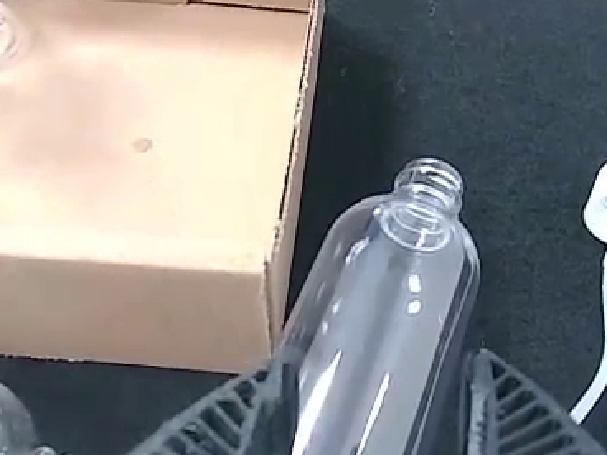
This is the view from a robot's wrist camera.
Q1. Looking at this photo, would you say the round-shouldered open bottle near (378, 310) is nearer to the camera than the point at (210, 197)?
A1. yes

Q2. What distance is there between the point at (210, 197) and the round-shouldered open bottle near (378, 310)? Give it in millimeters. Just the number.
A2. 81

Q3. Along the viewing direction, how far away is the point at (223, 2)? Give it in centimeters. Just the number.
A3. 28

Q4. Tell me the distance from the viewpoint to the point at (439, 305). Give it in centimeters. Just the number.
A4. 17

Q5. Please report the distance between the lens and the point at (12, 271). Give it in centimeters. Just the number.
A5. 16

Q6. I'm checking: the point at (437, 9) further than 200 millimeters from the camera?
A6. yes

